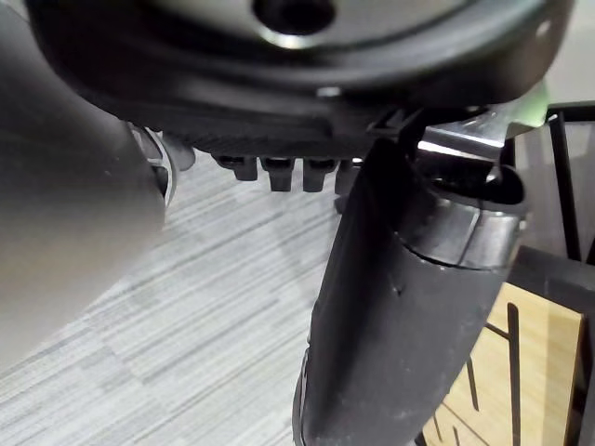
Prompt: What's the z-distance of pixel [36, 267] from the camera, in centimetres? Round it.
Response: 14 centimetres or so.

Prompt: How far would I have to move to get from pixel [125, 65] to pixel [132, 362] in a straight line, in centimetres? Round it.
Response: Estimated: 79 centimetres.

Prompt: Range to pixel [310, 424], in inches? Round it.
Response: Approximately 3 inches.

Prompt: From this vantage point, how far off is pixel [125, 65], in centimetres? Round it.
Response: It's roughly 4 centimetres from the lens.

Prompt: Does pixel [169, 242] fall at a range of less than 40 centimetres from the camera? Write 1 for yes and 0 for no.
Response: 0

